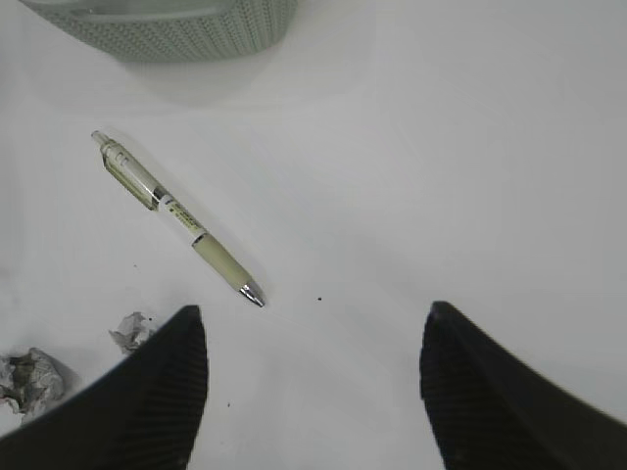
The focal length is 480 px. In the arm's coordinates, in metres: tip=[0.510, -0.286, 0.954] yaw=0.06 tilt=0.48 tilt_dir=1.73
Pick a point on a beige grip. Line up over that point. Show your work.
Beige grip: at (208, 247)
Spot straight below the gripper: (320, 272)
Gap right in the image ≈ -0.065 m
Gap up in the image ≈ 0.015 m
Image right, in the arm's axes = (cos(yaw), sin(yaw)) = (cos(0.06), sin(0.06)) = (0.998, 0.060)
Image up, in the arm's axes = (-sin(yaw), cos(yaw)) = (-0.060, 0.998)
Move = gap right × image right + gap up × image up = -0.065 × (0.998, 0.060) + 0.015 × (-0.060, 0.998) = (-0.066, 0.011) m
Goal = tip + move = (0.510, -0.286) + (-0.066, 0.011) = (0.444, -0.275) m
Length of the move = √((-0.066)² + 0.011²) = 0.067 m
Lined up before moving (within 0.02 m)? 0.067 ≥ 0.02, so no
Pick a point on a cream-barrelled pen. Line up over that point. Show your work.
Cream-barrelled pen: at (133, 176)
Spot straight below the gripper: (320, 272)
Gap right in the image ≈ -0.111 m
Gap up in the image ≈ 0.058 m
Image right, in the arm's axes = (cos(yaw), sin(yaw)) = (cos(0.06), sin(0.06)) = (0.998, 0.060)
Image up, in the arm's axes = (-sin(yaw), cos(yaw)) = (-0.060, 0.998)
Move = gap right × image right + gap up × image up = -0.111 × (0.998, 0.060) + 0.058 × (-0.060, 0.998) = (-0.114, 0.051) m
Goal = tip + move = (0.510, -0.286) + (-0.114, 0.051) = (0.396, -0.235) m
Length of the move = √((-0.114)² + 0.051²) = 0.125 m
Lined up before moving (within 0.02 m)? 0.125 ≥ 0.02, so no
